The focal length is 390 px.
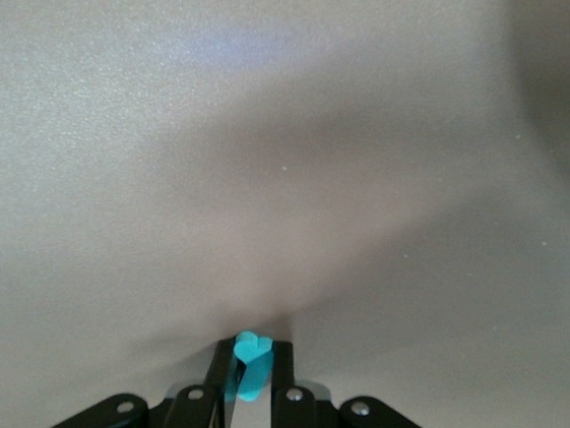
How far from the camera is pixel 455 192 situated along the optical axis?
143 mm

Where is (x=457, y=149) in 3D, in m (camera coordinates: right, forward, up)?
(0.061, 0.139, 0.023)

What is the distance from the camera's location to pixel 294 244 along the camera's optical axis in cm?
14.6

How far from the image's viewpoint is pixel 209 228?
14.4 cm

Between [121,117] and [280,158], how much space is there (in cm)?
5.6

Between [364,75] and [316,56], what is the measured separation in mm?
17

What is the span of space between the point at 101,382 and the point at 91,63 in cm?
12.3

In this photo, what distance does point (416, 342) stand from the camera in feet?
0.519

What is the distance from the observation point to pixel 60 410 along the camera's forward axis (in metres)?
0.161

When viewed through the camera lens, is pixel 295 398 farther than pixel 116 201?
No

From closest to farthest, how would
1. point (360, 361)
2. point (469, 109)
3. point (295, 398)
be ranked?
point (295, 398) < point (469, 109) < point (360, 361)

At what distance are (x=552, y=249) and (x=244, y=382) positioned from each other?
0.129m

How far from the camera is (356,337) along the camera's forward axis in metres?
0.157

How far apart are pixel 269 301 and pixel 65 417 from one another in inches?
4.01

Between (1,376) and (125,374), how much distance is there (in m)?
0.050

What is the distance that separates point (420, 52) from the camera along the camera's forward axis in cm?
13.1

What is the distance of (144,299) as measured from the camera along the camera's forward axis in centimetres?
15.0

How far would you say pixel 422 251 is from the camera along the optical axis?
0.487ft

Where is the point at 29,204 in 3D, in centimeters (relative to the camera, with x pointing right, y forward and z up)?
(-9.2, 14.0, 0.3)

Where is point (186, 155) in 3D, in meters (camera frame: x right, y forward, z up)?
(-0.034, 0.138, 0.021)

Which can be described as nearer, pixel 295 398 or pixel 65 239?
pixel 295 398

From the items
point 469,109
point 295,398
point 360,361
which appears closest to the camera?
point 295,398
